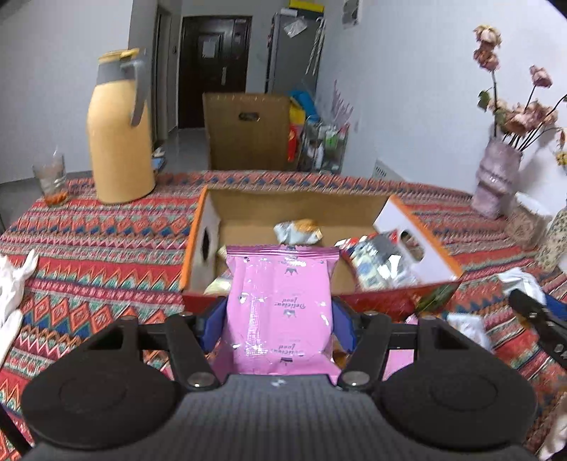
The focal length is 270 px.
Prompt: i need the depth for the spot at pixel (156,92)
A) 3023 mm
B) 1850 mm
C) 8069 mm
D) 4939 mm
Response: A) 3023 mm

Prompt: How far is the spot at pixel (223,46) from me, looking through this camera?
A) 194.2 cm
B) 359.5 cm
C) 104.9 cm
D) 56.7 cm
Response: B) 359.5 cm

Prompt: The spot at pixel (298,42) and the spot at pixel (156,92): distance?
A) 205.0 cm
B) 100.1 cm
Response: A) 205.0 cm

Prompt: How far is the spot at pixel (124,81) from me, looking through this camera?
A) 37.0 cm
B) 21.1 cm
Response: A) 37.0 cm

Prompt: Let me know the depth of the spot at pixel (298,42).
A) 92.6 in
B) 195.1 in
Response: A) 92.6 in

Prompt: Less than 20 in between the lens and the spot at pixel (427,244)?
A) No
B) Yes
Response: B) Yes

